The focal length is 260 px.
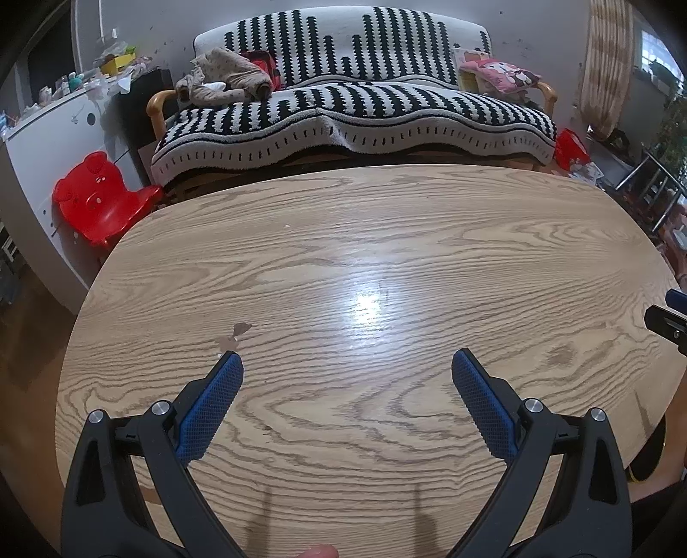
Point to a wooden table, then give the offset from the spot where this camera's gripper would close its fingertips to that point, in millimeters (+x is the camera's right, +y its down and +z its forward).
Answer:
(387, 240), offset (49, -79, 170)

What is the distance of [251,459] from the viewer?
0.512 ft

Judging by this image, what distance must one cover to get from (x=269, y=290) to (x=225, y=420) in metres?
0.135

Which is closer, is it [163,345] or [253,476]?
[253,476]

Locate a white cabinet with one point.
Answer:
[47,141]

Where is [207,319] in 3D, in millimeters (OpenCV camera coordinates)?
(-139, 41, 240)

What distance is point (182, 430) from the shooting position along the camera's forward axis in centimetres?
5.9

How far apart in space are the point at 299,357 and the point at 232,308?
0.090 m

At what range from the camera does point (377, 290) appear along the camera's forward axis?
0.255 meters

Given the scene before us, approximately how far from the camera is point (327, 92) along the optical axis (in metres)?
0.750

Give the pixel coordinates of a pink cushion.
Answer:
(507, 75)

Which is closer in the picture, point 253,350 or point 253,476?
point 253,476

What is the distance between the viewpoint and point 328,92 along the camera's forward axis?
29.77 inches

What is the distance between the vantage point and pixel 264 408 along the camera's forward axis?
0.604 feet

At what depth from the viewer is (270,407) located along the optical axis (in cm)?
18.5

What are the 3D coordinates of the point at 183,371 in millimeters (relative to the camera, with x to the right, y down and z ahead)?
(-151, 87, 202)

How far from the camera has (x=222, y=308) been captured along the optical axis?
0.248 m

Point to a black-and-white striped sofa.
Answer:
(352, 111)

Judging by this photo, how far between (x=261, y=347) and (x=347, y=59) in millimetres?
1316

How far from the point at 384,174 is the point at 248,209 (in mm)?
221

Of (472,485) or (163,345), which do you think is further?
(163,345)
